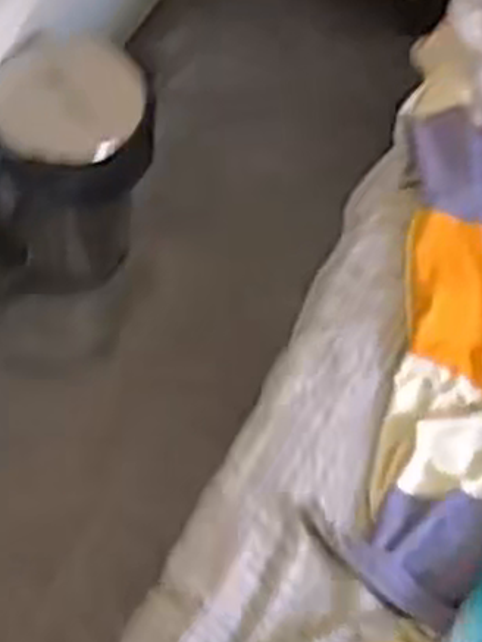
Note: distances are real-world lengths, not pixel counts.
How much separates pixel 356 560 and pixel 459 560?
98 mm

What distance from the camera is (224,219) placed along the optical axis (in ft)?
5.556

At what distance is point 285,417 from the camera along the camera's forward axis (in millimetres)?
1057

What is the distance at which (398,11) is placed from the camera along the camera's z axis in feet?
6.288

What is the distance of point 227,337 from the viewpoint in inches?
64.98

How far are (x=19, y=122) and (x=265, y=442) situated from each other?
0.592m

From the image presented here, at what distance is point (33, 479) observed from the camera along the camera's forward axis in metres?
1.521

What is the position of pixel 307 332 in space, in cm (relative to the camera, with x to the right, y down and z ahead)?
(6.7, 1.2, 114.2)

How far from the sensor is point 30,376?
155.2cm

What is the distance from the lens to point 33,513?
1.505 metres

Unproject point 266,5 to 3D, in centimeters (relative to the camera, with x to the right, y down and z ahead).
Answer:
(4.3, -56.9, 199.5)

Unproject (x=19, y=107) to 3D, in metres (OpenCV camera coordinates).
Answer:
(-0.284, -0.274, 1.383)

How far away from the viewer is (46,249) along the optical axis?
1563mm

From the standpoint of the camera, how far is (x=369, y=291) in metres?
1.143

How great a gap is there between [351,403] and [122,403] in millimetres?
597
